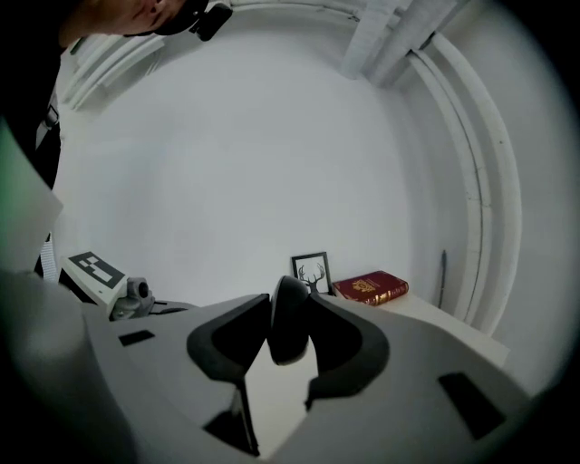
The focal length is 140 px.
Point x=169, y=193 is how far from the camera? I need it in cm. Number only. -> 53.2
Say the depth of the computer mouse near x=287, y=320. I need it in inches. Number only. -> 3.4
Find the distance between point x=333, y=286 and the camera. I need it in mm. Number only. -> 538
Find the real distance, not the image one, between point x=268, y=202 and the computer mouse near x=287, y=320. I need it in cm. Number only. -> 51.3
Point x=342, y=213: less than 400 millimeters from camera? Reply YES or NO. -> NO.
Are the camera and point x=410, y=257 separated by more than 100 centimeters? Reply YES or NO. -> NO.
